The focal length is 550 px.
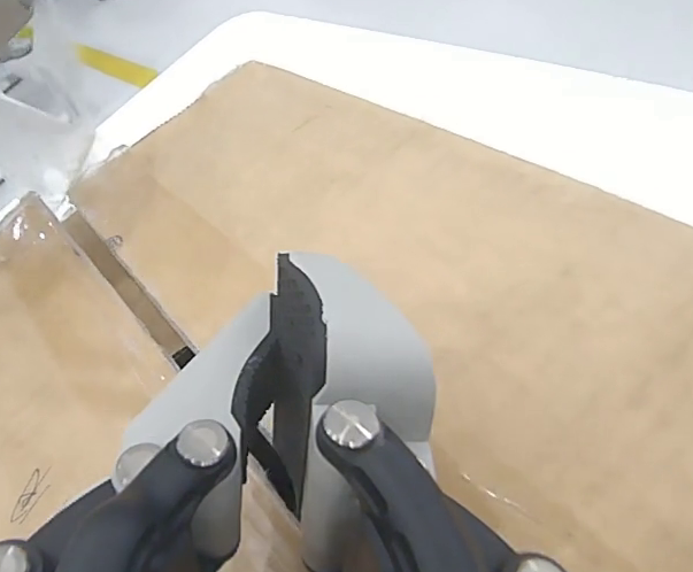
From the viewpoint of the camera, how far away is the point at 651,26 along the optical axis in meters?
1.466

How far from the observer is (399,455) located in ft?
0.272

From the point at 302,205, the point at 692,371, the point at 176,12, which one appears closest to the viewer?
the point at 692,371

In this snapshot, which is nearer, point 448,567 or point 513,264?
point 448,567

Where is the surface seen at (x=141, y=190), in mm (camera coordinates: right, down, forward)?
(-90, -41, 229)

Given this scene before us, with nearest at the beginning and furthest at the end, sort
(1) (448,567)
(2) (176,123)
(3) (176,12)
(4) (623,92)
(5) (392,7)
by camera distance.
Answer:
(1) (448,567) < (2) (176,123) < (4) (623,92) < (5) (392,7) < (3) (176,12)

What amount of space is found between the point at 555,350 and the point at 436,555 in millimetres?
85

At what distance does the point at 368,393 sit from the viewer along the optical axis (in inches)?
3.82

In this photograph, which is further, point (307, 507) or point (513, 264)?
point (513, 264)

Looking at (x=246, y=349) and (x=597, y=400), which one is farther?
(x=597, y=400)

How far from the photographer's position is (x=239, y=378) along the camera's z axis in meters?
0.100

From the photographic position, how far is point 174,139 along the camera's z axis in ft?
0.810

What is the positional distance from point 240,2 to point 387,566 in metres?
2.427

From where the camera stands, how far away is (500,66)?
1.549 ft

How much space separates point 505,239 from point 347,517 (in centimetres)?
10.4

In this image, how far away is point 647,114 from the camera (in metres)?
0.392

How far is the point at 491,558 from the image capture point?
7.5 cm

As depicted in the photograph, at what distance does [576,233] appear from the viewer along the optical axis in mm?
159

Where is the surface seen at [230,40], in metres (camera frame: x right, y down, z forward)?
(-0.146, -0.297, 0.656)

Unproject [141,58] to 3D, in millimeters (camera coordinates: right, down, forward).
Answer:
(-827, -905, 2107)

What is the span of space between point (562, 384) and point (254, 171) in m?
0.137

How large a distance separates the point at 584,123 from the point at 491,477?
34.6 centimetres

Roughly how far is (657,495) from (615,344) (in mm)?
36
